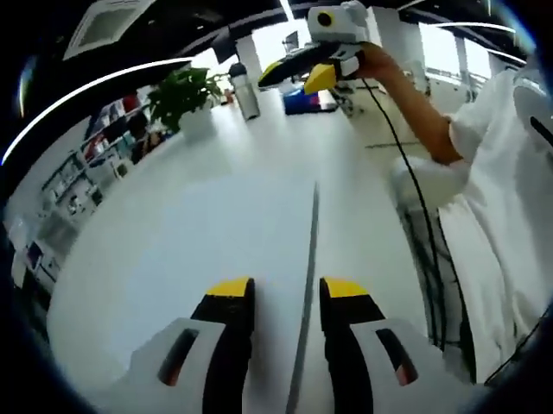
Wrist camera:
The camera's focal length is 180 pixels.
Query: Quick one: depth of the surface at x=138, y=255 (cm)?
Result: 22.0
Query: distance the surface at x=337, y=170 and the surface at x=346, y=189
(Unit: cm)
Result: 4.5
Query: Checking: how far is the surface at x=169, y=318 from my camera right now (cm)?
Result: 13.3
